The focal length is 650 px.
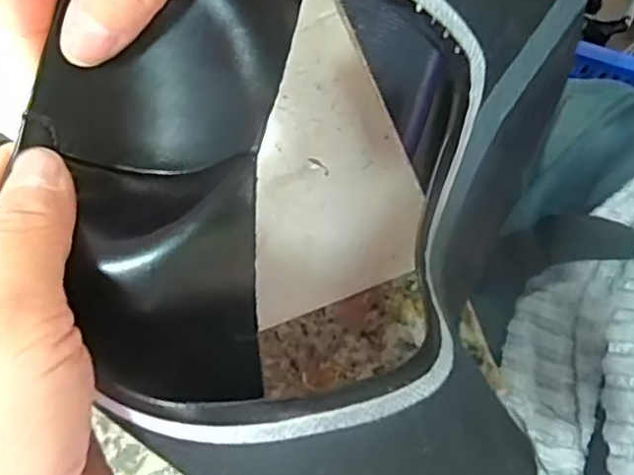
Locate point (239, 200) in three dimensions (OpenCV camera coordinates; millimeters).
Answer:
(-21, -11, 179)

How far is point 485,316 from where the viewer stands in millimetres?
398

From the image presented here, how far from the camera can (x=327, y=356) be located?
0.275m

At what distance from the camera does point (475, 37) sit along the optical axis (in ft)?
0.644

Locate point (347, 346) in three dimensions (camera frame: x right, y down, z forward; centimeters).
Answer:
(1.3, 4.4, 27.5)

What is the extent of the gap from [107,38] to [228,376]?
100 mm

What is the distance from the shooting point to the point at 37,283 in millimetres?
158

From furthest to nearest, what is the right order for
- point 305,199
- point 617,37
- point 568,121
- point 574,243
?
point 617,37 → point 568,121 → point 574,243 → point 305,199

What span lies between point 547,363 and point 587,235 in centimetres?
7.2

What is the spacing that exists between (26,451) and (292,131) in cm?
18.6

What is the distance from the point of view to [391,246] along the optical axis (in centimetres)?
28.3

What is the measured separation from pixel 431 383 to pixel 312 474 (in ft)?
0.137

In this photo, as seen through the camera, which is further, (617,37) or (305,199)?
(617,37)

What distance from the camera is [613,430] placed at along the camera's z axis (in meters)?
0.293

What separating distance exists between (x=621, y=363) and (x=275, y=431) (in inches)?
7.64

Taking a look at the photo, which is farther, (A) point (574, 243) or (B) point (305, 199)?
(A) point (574, 243)

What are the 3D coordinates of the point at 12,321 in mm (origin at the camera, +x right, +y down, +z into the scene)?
(-68, 18, 150)

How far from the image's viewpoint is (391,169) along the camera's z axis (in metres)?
0.289

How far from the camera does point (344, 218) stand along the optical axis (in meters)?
0.287

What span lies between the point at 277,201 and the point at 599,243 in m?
0.180

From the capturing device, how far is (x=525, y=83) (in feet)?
0.705

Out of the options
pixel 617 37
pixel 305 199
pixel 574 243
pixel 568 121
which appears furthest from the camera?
pixel 617 37

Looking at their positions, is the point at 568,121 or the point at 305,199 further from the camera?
the point at 568,121
